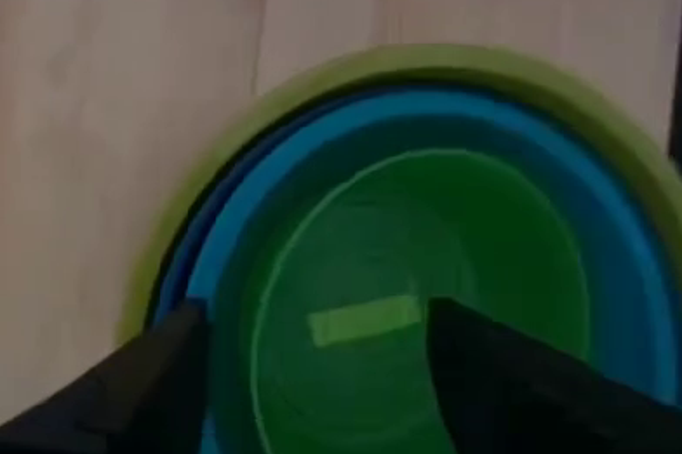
Suppose another picture is butted against this photo's right edge. Is the bright blue bowl at column 628, row 270 nearer that shared border than the opposite edge? Answer: yes
A person stands in front of the camera, facing it. Which of their hands, left or right, is nearer to the bright blue bowl at column 628, row 270? Answer: left
